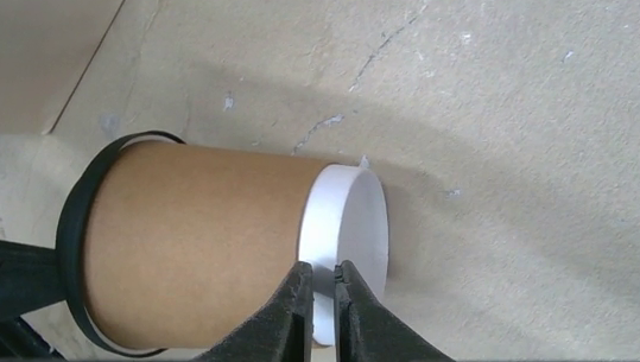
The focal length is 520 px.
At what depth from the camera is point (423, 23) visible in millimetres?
185

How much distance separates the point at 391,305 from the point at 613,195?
93 mm

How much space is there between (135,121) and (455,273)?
0.18m

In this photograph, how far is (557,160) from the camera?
0.17 m

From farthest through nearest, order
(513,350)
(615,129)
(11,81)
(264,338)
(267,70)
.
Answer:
(11,81), (267,70), (513,350), (615,129), (264,338)

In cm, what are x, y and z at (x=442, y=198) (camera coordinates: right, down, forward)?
(4.6, 0.7, 19.2)

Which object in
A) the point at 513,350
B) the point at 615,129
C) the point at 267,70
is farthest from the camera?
the point at 267,70

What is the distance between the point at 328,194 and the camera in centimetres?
15.8

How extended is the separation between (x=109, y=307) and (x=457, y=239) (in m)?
0.13

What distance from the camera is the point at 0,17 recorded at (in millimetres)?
222

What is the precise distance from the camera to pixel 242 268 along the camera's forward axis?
0.513ft

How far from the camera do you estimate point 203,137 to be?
24.8 centimetres

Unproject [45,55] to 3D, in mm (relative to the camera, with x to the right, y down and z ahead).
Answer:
(-134, -61, 256)

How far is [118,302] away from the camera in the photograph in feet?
0.56

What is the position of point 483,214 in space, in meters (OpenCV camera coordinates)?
(0.059, 0.012, 0.185)

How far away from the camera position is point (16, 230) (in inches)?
13.84

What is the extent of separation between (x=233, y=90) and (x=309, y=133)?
4.3cm

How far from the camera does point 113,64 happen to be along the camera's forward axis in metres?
0.27

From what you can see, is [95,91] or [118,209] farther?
[95,91]

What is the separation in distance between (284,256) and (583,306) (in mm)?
105

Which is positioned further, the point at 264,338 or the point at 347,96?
the point at 347,96

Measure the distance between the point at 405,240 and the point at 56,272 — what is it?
0.14 meters

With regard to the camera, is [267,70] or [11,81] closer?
[267,70]
